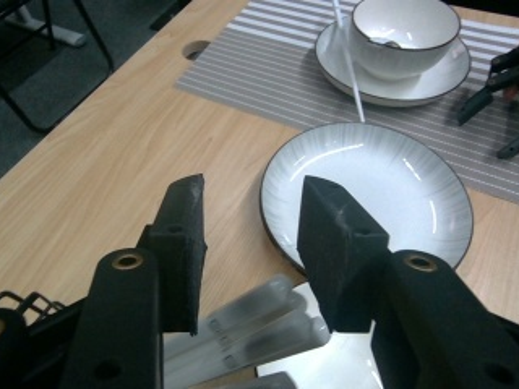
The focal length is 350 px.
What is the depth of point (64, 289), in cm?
32.9
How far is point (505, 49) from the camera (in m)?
0.460
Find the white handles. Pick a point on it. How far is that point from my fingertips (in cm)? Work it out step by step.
Where the fingertips would meet: pixel (250, 218), depth ≈ 11.4 cm
White handles: pixel (258, 320), depth ≈ 11.1 cm
Ahead = object depth - fingertip depth = 11.1 - 11.4 = -0.3 cm
Right of the fingertips ≈ 0.2 cm
Down from the fingertips ≈ 3.2 cm
Total distance = √(ahead² + right² + down²) = √((-0.3)² + 0.2² + 3.2²) = 3.2 cm
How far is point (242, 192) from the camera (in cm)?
37.2
